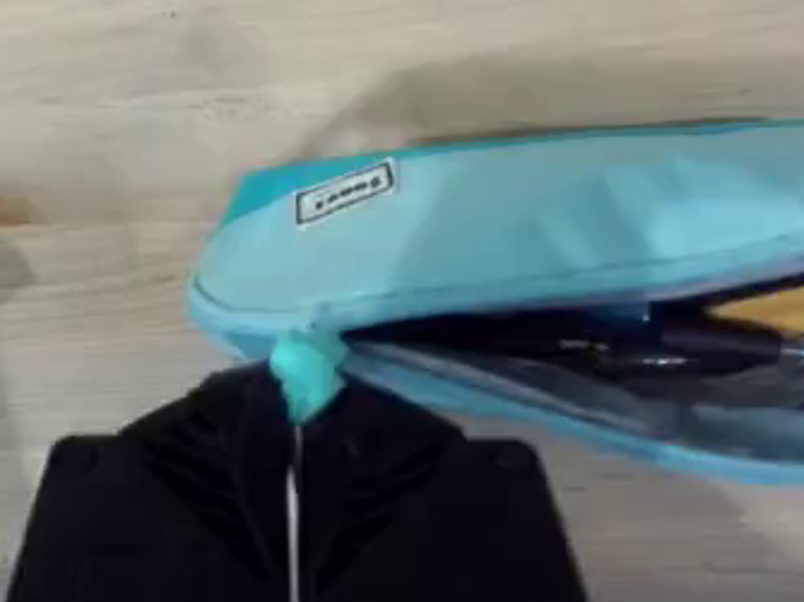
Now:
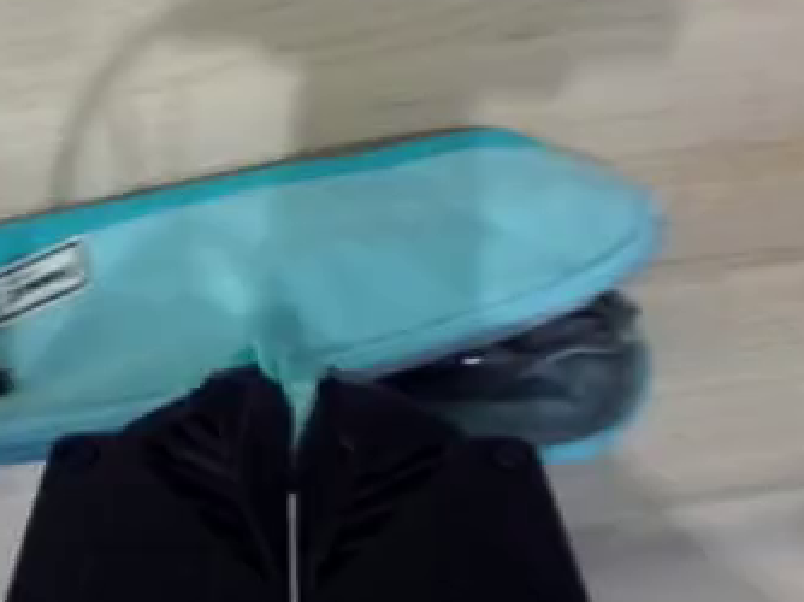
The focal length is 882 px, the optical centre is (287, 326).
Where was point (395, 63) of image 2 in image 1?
[710, 52]
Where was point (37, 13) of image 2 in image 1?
out of view
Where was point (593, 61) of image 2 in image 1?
out of view
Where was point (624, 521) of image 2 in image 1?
out of view
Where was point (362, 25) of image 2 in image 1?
[679, 12]
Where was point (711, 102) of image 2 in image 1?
out of view
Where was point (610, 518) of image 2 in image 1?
out of view
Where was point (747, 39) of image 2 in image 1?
out of view
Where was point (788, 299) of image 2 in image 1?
out of view
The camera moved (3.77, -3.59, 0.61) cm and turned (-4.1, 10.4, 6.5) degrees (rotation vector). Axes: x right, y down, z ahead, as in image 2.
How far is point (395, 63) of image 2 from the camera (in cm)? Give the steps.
Match in image 1: (710, 52)
Lens distortion: small
Without the rotation = (710, 52) rotated by (4.1, -10.4, -6.5) degrees = (500, -35)
Disparity in x = 500 − 395 = 105 px
Pixels from centre = 500 − 287 = 213 px
Depth = (focal length × move right − pixels from centre × move ahead) / disparity = (882 × 3.77 − 213 × 0.61) / 105 = (3325.14 − 129.93) / 105 = 3195.21 / 105 = 30.4 cm
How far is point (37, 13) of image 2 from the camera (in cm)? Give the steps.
Match in image 1: out of view, so can't triangulate
Estimated depth ≈ 29.5 cm
